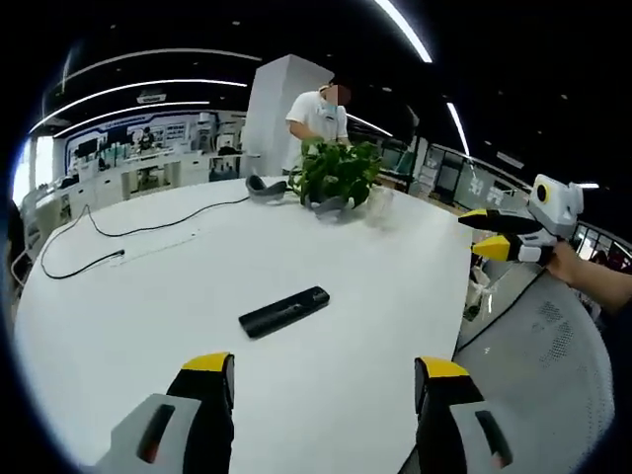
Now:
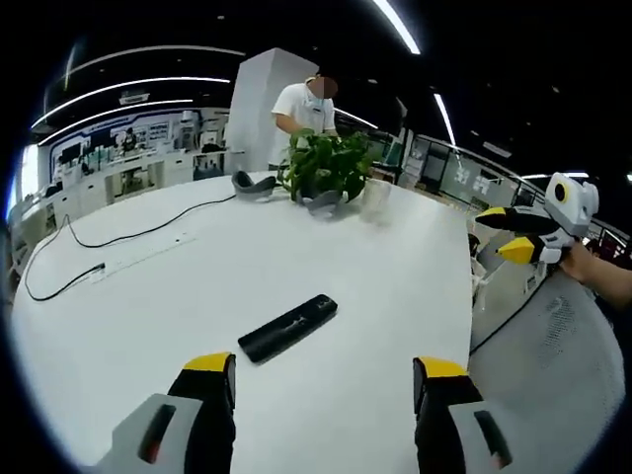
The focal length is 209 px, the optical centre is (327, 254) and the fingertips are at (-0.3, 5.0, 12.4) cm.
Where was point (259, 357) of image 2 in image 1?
[256, 334]
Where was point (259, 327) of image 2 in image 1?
[258, 309]
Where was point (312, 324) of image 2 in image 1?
[306, 310]
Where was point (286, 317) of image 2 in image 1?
[283, 302]
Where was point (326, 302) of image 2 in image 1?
[320, 293]
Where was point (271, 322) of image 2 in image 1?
[269, 305]
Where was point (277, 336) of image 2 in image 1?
[274, 317]
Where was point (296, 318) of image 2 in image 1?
[292, 303]
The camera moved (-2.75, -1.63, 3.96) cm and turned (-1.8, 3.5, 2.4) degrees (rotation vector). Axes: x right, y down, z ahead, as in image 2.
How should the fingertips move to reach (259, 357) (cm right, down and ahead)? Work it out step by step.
In image 1: (256, 334)
Lens distortion: too large to triangulate
Depth by eye ≈ 21.0 cm
Right of the camera ≈ -7.8 cm
Down from the camera ≈ 11.8 cm
From the fingertips = (right, down, depth) − fingertips = (-7.8, 11.8, 21.0) − (-0.3, 5.0, 12.4) = (-7.5, 6.8, 8.6) cm
Between the fingers? no
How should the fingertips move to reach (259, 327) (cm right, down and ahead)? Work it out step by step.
In image 1: (258, 309)
Lens distortion: too large to triangulate
Depth by eye ≈ 25.5 cm
Right of the camera ≈ -9.0 cm
Down from the camera ≈ 9.6 cm
From the fingertips = (right, down, depth) − fingertips = (-9.0, 9.6, 25.5) − (-0.3, 5.0, 12.4) = (-8.7, 4.6, 13.1) cm
Between the fingers? no
